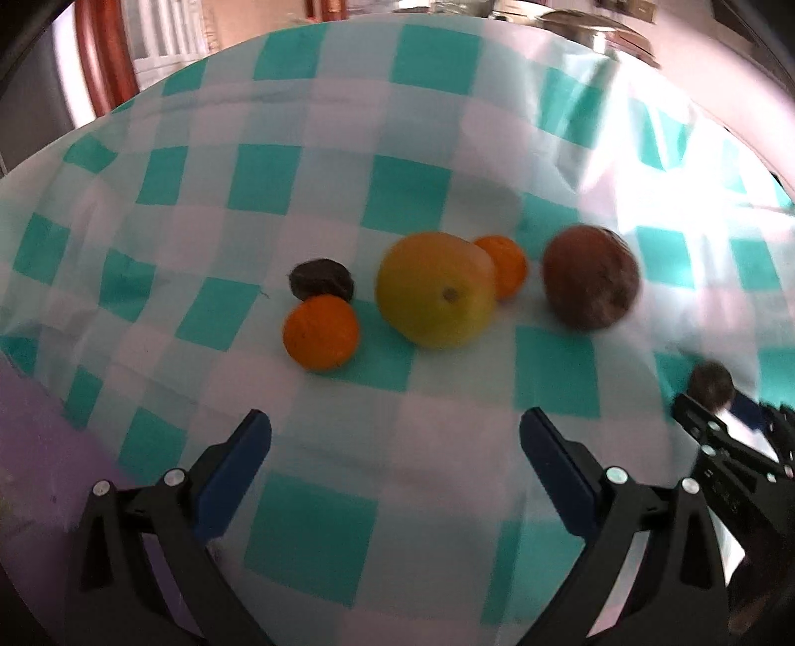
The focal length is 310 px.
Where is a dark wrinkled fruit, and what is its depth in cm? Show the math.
Position in the image: (316, 277)
Endpoints: (289, 279), (352, 280)
Span in pixels = √((352 − 289)² + (280 − 279)²) = 63 px
Real span ≈ 3.4 cm
Depth = focal length × real span / span in pixels = 310 × 3.4 / 63 = 16.7 cm
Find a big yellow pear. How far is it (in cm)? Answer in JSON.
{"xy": [435, 283], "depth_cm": 12.2}
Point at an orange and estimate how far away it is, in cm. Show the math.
Position in the image: (321, 330)
Endpoints: (284, 345), (357, 321)
Span in pixels = √((357 − 284)² + (345 − 321)²) = 77 px
Real span ≈ 3.6 cm
Depth = focal length × real span / span in pixels = 310 × 3.6 / 77 = 14.5 cm
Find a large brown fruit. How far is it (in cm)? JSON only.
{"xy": [589, 268], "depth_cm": 13.4}
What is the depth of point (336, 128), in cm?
17.5
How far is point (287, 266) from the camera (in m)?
0.19
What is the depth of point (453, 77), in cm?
15.1
